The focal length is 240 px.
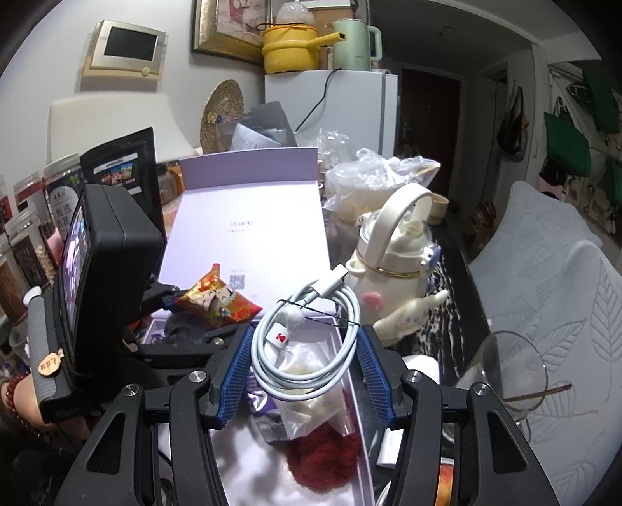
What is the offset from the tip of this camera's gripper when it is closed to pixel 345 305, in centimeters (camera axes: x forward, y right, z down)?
(0.6, 2.2, -1.4)

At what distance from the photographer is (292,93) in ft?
2.391

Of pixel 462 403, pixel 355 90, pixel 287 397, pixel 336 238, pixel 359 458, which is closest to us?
pixel 462 403

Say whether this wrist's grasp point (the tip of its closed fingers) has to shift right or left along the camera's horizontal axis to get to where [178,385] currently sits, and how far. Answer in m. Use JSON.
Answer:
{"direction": "left", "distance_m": 0.046}

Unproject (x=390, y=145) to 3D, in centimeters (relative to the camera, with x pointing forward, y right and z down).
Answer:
(75.6, 30.9, -43.7)

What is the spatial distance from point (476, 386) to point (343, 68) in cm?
95.8

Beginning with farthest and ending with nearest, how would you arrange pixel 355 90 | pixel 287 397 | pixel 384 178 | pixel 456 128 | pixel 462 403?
pixel 456 128 → pixel 355 90 → pixel 384 178 → pixel 287 397 → pixel 462 403

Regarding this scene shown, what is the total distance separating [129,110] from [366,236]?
1.908 feet

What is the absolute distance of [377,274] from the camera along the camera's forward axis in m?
0.226

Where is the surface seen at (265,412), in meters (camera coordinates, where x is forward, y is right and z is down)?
(0.168, -0.033, 0.120)

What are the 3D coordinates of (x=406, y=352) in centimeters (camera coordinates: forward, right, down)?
(27.7, 13.1, 11.2)

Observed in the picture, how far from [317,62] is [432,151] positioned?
9.718 feet

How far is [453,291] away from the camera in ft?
1.223

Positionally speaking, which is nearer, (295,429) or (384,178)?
(295,429)

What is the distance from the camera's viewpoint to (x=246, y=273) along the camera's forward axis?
0.914 ft

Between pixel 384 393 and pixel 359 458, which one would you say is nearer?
pixel 384 393

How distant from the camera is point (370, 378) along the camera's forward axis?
0.091 meters

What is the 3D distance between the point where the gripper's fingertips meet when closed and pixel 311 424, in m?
0.076

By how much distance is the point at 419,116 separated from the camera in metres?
2.666

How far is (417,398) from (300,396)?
5.7 cm

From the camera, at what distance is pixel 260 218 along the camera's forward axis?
32.1 centimetres

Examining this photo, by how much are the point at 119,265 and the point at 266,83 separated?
98.0 cm

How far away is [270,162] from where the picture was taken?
1.116 feet

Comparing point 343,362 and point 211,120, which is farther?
point 211,120

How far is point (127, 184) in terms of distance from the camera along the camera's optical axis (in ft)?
0.893

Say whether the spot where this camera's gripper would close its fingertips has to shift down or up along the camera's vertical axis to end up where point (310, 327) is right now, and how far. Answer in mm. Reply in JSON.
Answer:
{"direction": "down", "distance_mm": 33}

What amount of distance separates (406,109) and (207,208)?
11.694ft
